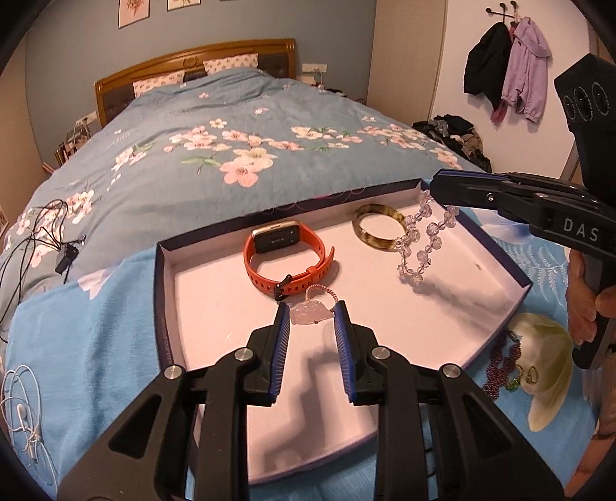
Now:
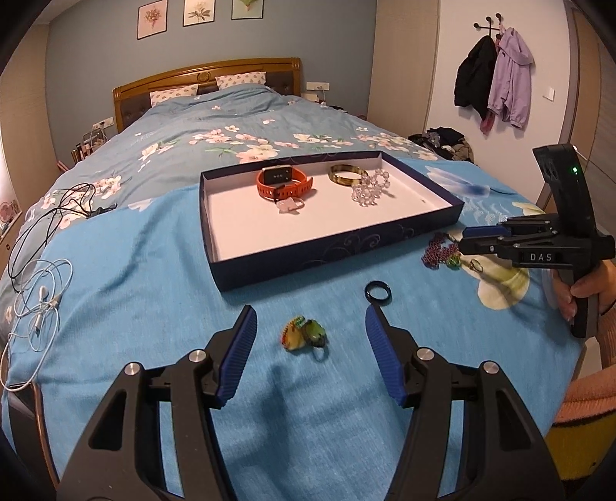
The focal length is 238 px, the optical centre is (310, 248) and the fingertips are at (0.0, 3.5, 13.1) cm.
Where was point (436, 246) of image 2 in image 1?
[497, 359]
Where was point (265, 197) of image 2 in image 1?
[260, 289]
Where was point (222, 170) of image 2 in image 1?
[190, 234]
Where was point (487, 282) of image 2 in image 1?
[539, 395]
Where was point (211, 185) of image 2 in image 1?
[178, 256]
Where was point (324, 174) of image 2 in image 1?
[347, 223]
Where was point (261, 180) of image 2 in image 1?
[252, 251]
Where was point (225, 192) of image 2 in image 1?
[200, 267]
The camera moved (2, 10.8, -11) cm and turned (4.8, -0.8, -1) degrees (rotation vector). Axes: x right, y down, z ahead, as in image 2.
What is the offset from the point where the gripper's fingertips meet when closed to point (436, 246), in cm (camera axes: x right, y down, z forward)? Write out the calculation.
In image 1: (497, 359)
Lens distortion: too large to triangulate
Depth by eye ≈ 23.4 cm
Right of the camera ≈ 13.7 cm
Down from the camera ≈ -0.2 cm
Offset = (right, down, depth) - fingertips = (13.7, -0.2, 23.4) - (0.0, 3.5, 13.1) = (13.7, -3.7, 10.3) cm
Between the fingers? no
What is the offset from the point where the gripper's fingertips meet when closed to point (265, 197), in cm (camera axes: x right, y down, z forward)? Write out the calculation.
In image 1: (260, 289)
Lens distortion: small
Corrected for the turn = (260, 289) rotated by (-4.8, 0.8, 1) degrees = (262, 309)
Shift in y = 309 - 197 = 112 px
Pixels from centre = 309 - 248 = 61 px
Depth = (focal length * move down - pixels from centre * move ahead) / shift = (238 * 10.8 - 61 * (-11)) / 112 = (2570.4 - (-671)) / 112 = 3241.4 / 112 = 28.9 cm
Right of the camera ≈ -5.7 cm
Down from the camera ≈ -6.4 cm
Offset = (right, down, depth) - fingertips = (-5.7, -6.4, 28.9) - (0.0, 3.5, 13.1) = (-5.7, -9.9, 15.8) cm
Between the fingers? no
